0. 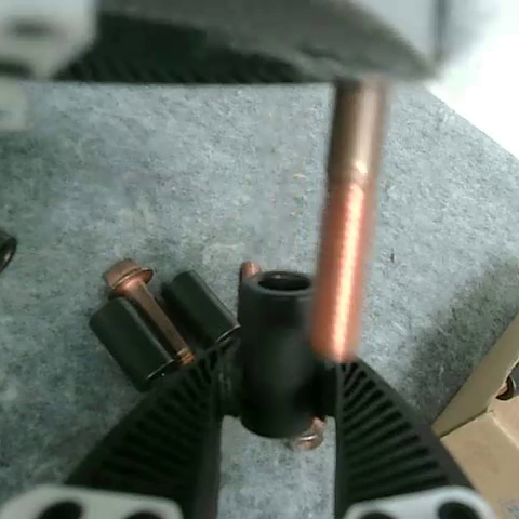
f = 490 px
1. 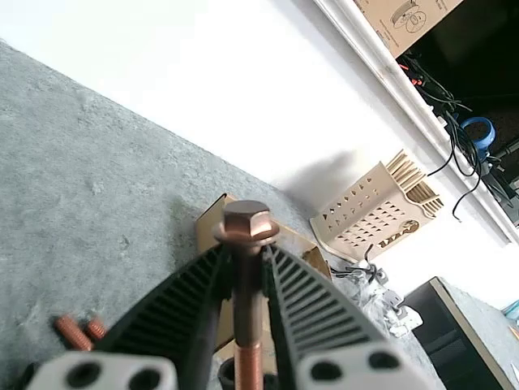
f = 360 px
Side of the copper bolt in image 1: left.
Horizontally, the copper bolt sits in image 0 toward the right.
